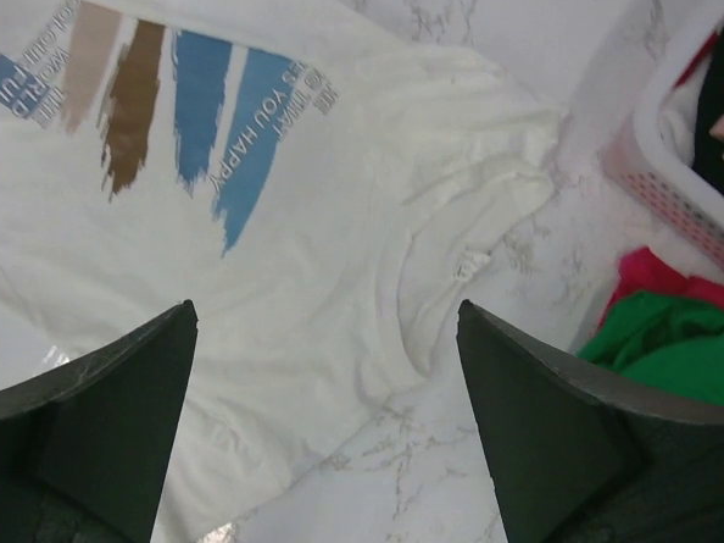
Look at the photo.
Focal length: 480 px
Question: To line up with the cloth at pixel 181,128, should the gripper slide right or left?
Answer: left

Question: I need the cloth at pixel 181,128 at the white basket at pixel 701,206. Do I move it left or right in the picture?
Answer: right

